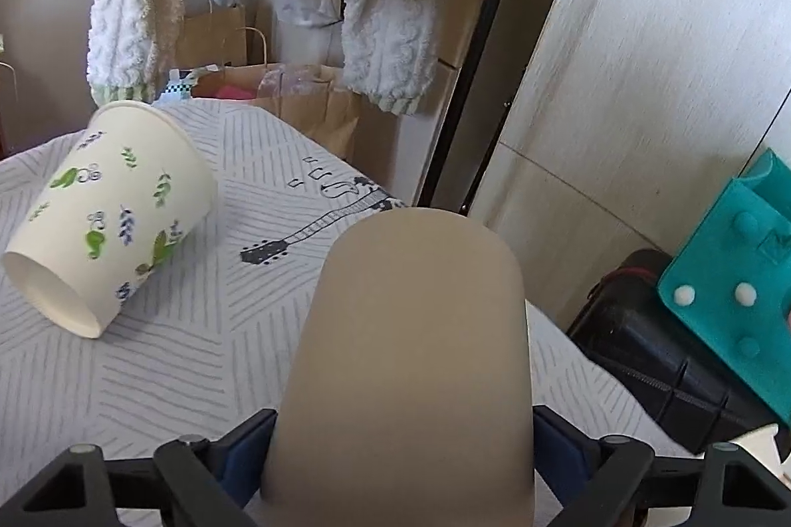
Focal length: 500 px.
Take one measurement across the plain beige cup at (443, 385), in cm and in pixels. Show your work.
Physical size ≈ 6.1 cm
Opposite edges: (288, 378), (532, 389)
Size in the image = sqrt((532 - 288)^2 + (389 - 378)^2) = 244 px
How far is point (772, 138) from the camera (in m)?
0.50
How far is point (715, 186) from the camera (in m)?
0.58
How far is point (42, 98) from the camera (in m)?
0.98
